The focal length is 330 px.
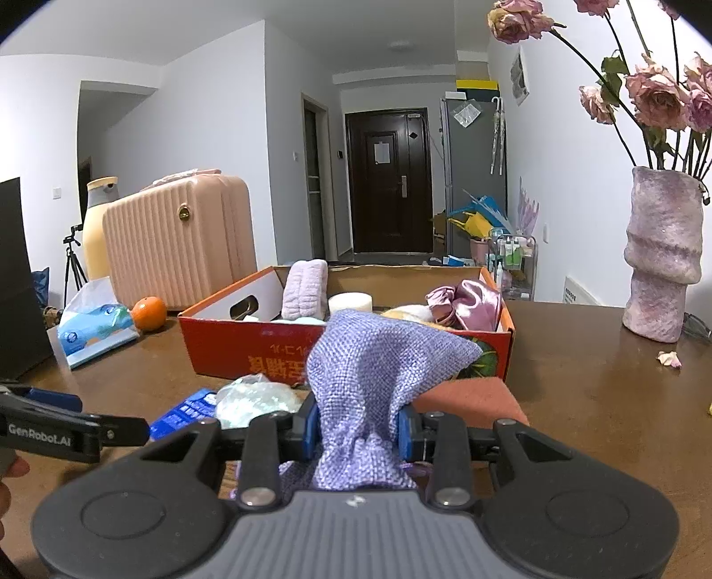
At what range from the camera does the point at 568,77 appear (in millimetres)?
860

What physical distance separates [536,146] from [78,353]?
2128 mm

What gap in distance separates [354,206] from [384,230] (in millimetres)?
574

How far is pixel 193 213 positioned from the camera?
0.449m

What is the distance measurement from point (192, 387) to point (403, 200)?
458.0 centimetres

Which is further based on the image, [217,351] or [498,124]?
[498,124]

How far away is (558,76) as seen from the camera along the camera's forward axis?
0.947m

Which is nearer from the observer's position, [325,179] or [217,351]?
[217,351]

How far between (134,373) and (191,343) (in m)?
0.115

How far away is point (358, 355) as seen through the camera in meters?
0.119

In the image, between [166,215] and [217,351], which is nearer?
[217,351]

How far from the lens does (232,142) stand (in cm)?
247.1

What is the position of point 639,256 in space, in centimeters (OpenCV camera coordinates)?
(38.9, -8.9, 32.7)

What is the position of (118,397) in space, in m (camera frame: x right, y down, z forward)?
(-0.269, 0.086, 0.296)

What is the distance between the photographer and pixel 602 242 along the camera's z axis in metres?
0.873

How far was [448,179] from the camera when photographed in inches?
103.02

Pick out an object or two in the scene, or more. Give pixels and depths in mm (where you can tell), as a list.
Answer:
- lilac fluffy rolled towel [307,290]: 440 mm
- brown wooden table [600,379]: 275 mm
- open red cardboard box [232,343]: 307 mm
- white round foam block [349,304]
- purple woven drawstring pouch [378,379]: 120 mm

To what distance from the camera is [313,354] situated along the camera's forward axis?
0.125 meters
